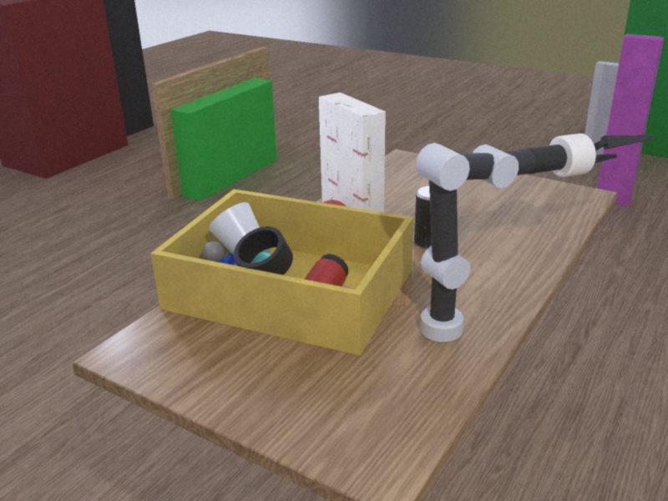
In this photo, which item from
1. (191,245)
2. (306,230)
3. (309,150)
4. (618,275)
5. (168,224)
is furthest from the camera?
(309,150)

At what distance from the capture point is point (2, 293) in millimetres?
2784

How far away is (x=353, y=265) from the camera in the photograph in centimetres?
142.0

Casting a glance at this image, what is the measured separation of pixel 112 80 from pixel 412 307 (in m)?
3.288

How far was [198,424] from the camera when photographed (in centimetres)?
103.3

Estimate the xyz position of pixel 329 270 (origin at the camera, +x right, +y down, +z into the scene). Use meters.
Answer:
(-0.008, 0.036, 1.260)

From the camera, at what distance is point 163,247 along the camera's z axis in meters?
1.261

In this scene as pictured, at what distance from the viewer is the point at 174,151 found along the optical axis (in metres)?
3.458

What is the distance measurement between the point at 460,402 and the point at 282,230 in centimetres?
57.8

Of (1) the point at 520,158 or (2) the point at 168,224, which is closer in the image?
(1) the point at 520,158

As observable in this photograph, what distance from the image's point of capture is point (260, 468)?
1.940m

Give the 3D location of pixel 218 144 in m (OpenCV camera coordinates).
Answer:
(-0.587, -0.541, 3.521)

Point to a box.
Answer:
(351, 152)

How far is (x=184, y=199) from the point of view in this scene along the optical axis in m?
3.546

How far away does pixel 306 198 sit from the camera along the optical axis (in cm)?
352.2

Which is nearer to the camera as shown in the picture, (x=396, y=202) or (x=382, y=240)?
(x=382, y=240)

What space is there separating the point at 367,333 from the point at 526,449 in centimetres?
102.9

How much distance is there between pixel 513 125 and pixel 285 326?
3.576 metres
